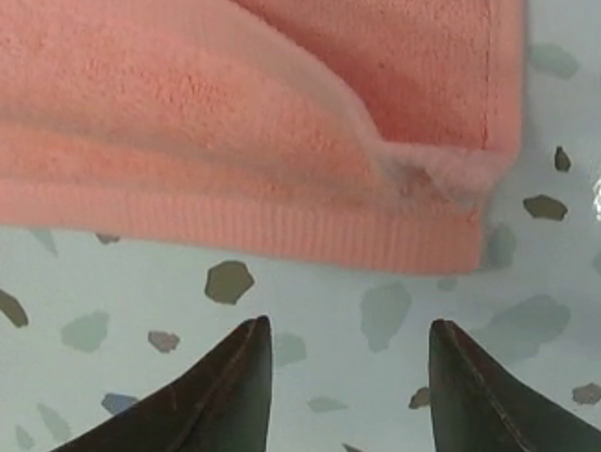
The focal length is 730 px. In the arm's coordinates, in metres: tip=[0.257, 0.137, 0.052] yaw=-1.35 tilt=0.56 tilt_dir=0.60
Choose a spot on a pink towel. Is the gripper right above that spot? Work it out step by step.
Pink towel: pixel (219, 21)
Going straight down, the gripper lands at: (385, 265)
Offset right in the picture: about -0.038 m
Offset up in the picture: about 0.060 m
Picture right, in the arm's axes = (cos(yaw), sin(yaw)) = (cos(-1.35), sin(-1.35)) = (0.219, -0.976)
Picture up, in the arm's axes = (-sin(yaw), cos(yaw)) = (0.976, 0.219)
Move = offset right * picture right + offset up * picture up = -0.038 * (0.219, -0.976) + 0.060 * (0.976, 0.219) = (0.050, 0.050) m
Goal = tip + move = (0.257, 0.137) + (0.050, 0.050) = (0.307, 0.187) m
Length of the move = sqrt(0.050^2 + 0.050^2) = 0.071 m
Lined up (within 0.02 m)? 0.071 >= 0.02, so no
